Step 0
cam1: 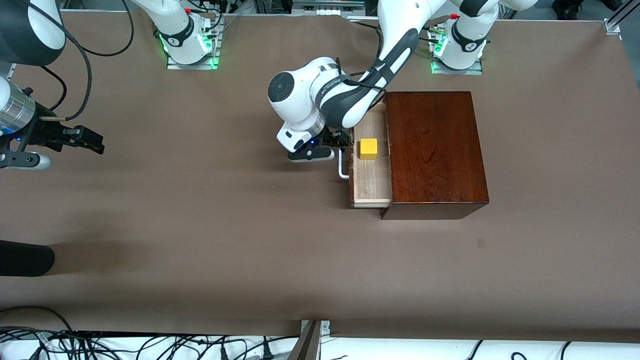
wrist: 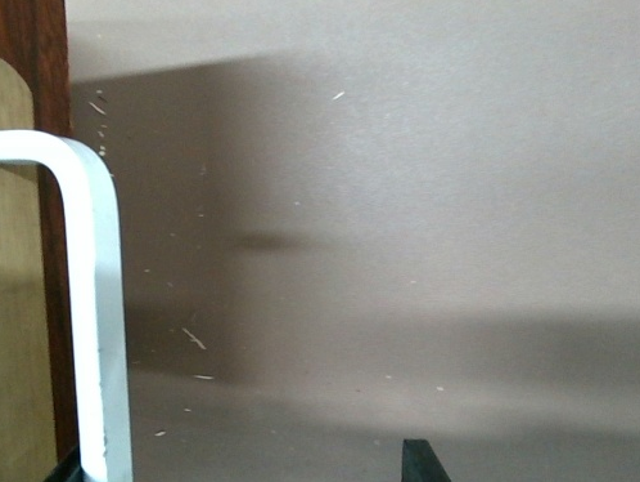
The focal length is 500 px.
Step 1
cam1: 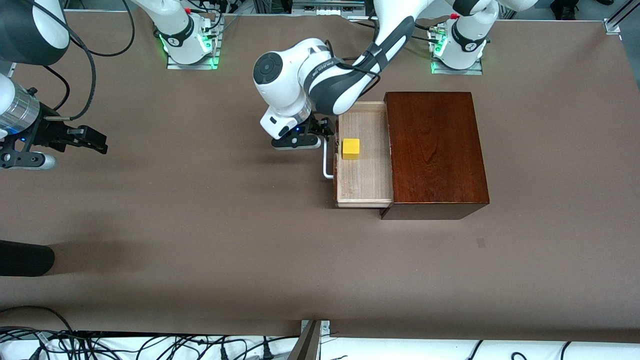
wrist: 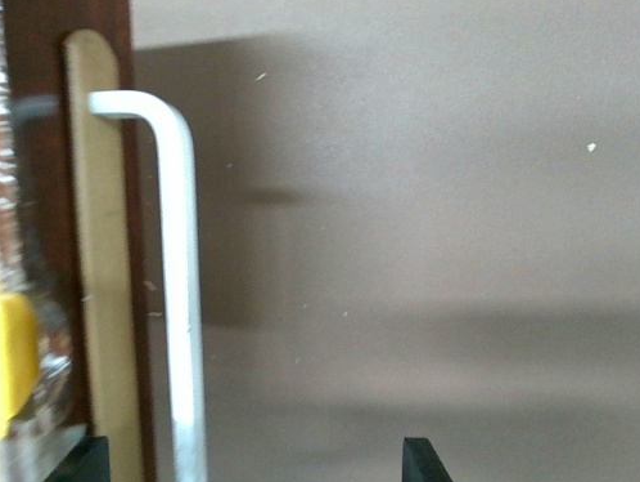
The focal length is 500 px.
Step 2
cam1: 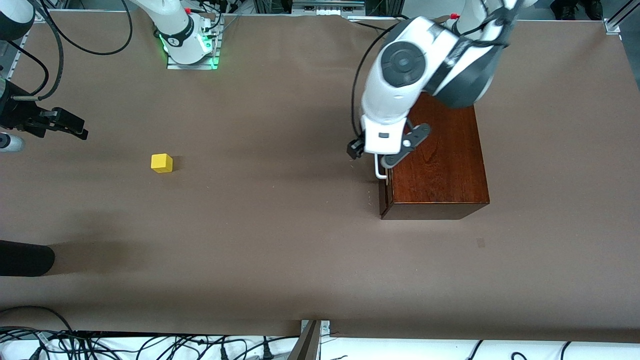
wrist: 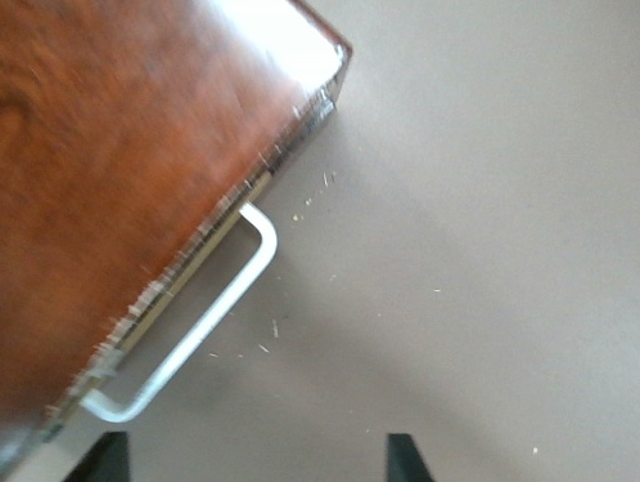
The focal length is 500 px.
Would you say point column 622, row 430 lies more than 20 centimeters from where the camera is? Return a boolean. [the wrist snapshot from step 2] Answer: True
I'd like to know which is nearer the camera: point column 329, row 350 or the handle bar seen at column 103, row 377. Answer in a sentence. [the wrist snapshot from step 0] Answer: The handle bar seen at column 103, row 377 is closer to the camera.
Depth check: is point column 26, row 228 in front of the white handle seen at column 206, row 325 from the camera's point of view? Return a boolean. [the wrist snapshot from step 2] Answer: True
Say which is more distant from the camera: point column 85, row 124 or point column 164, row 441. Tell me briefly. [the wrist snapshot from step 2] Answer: Point column 164, row 441, by depth.
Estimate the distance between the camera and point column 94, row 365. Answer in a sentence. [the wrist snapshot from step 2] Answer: It's roughly 24.5 centimeters from the lens.
